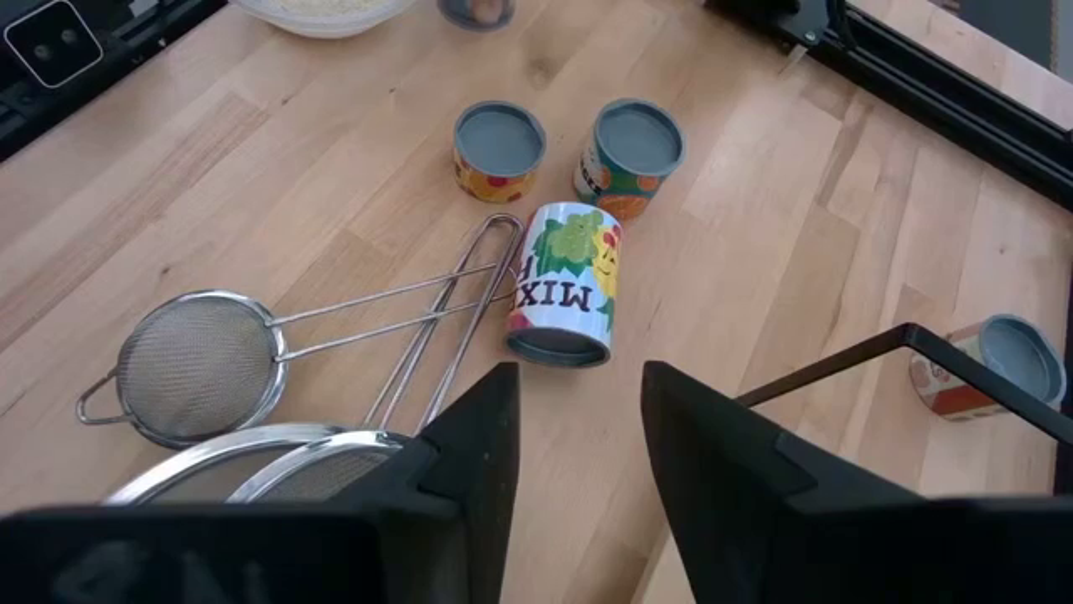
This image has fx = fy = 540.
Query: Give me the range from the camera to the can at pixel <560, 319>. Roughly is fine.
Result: 30 cm
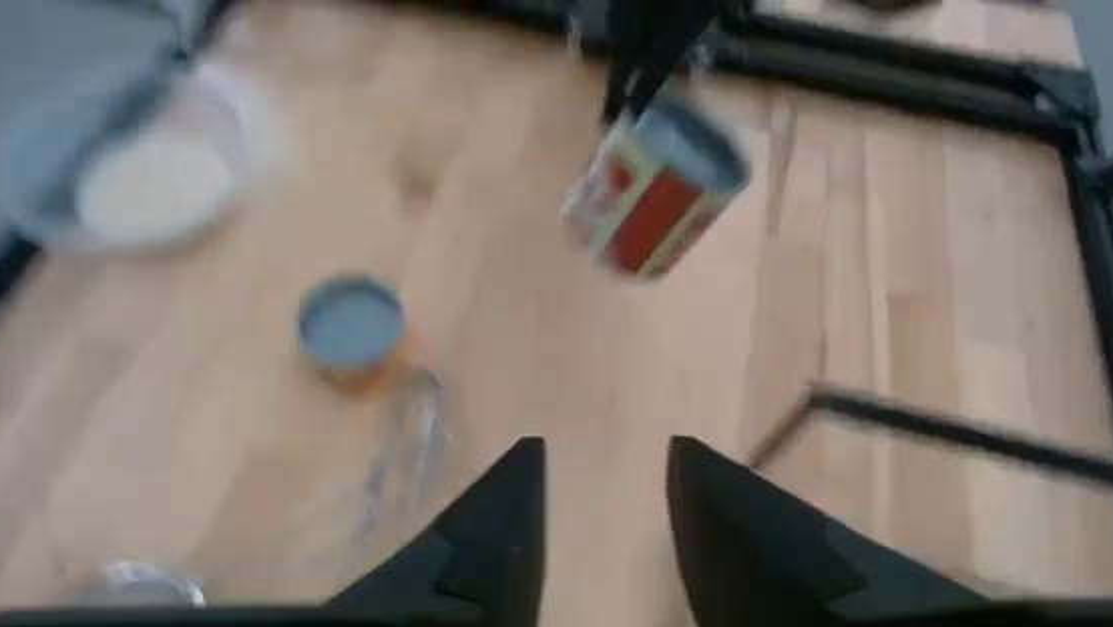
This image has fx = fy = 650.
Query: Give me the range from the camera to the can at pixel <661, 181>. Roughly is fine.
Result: 25 cm
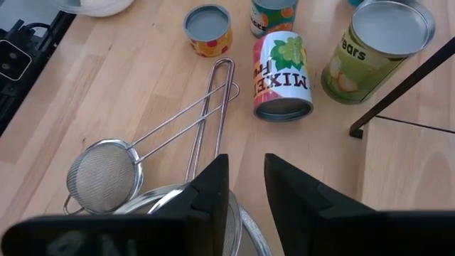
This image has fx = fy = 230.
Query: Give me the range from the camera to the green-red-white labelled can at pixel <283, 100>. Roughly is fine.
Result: 24 cm
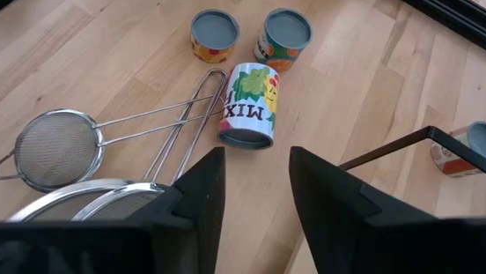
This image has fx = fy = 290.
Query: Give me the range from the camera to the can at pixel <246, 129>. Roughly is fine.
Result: 29 cm
